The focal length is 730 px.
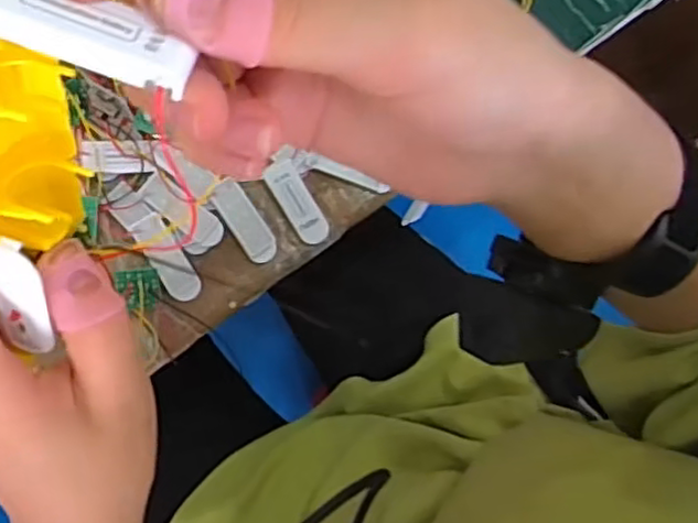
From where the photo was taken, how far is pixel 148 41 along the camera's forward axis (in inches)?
5.61

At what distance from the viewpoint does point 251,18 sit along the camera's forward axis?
0.475 feet

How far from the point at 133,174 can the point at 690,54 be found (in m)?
1.169

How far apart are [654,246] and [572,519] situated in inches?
5.09

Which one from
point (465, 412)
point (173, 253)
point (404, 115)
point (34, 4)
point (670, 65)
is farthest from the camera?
point (670, 65)

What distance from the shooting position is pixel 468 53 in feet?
0.496

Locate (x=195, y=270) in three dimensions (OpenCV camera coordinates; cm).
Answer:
(-9.7, 0.5, 45.2)

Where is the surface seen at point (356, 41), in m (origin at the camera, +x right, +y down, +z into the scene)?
(0.001, -0.046, 0.147)

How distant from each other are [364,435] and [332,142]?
424mm

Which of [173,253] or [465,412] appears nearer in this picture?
[173,253]

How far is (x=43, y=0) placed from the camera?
13.8 cm

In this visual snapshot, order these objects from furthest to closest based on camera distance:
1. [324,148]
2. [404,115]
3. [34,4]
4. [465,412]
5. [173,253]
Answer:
[465,412], [173,253], [324,148], [404,115], [34,4]

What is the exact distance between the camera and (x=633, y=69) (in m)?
1.494

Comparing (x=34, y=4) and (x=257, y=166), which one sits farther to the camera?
(x=257, y=166)

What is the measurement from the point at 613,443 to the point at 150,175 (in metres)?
0.299

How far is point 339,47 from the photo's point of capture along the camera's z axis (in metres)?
0.147

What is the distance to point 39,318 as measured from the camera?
0.689 feet

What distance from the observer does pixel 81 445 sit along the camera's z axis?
0.221 m

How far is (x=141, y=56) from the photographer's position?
0.460 feet

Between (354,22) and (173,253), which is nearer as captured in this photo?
(354,22)

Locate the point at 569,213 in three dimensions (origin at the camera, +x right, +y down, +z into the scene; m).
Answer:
(0.067, -0.015, 0.225)

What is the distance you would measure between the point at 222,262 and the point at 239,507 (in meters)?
0.232

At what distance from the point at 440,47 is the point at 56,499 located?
18.7 cm
